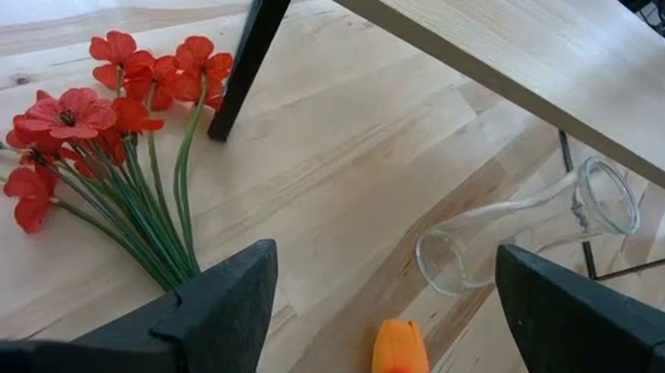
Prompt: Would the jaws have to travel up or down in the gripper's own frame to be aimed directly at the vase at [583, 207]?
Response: down

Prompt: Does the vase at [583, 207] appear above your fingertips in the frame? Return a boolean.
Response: true

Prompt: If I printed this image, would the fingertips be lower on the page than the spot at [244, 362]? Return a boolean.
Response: false

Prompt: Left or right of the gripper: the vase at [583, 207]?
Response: right

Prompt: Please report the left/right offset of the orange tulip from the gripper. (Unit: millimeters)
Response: 16 to the right

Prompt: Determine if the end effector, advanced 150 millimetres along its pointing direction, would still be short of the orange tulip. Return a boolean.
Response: false

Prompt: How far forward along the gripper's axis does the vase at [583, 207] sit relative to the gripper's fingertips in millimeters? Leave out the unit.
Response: 123

